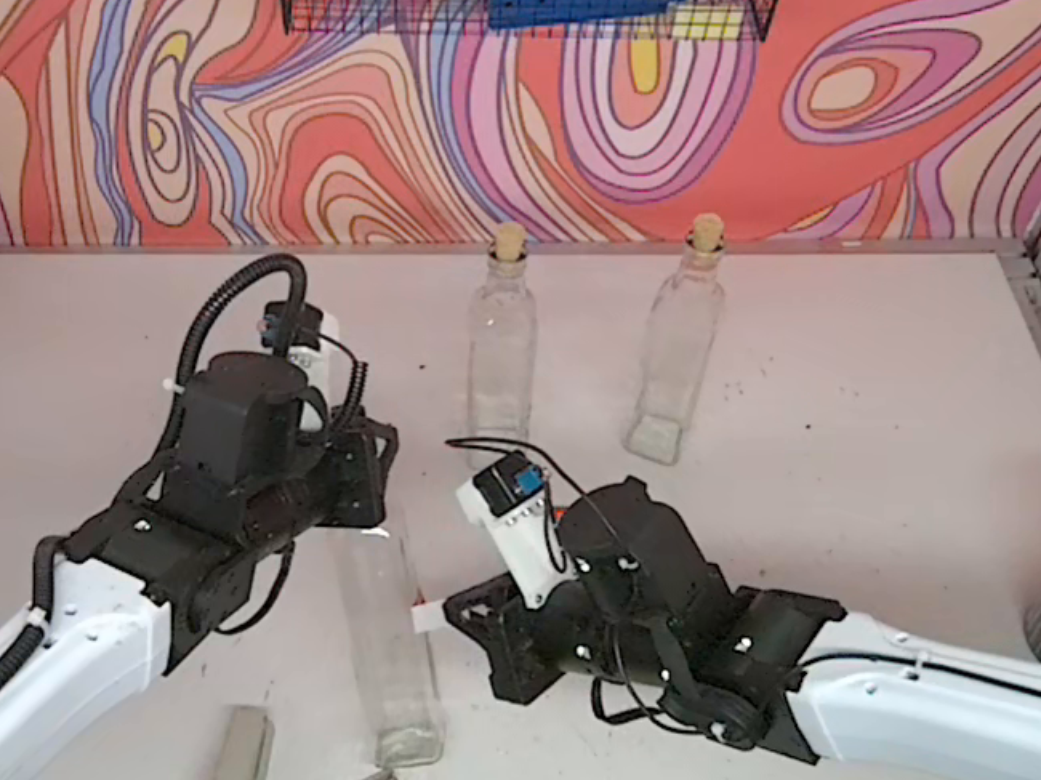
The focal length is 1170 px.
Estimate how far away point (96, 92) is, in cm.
111.7
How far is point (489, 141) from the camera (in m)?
1.169
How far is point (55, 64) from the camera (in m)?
1.093
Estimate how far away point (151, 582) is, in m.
0.577
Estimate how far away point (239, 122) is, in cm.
115.1
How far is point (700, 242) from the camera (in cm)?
87.5
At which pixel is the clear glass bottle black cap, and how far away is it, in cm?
(370, 587), 83.0 cm
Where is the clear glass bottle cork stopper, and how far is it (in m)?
(502, 293), 0.902 m
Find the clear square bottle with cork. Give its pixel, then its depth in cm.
(684, 340), 93.9 cm
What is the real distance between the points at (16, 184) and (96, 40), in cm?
20.3
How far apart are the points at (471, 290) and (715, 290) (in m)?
0.193
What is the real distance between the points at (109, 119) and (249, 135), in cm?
13.4
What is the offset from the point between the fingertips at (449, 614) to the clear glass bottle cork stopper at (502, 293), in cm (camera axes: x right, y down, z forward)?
4.1, -23.0, 7.7
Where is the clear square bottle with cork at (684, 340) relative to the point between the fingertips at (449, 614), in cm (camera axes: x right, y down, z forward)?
18.9, -19.5, 11.3
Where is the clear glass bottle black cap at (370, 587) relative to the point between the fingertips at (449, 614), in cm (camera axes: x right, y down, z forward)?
-5.5, -1.8, 0.4
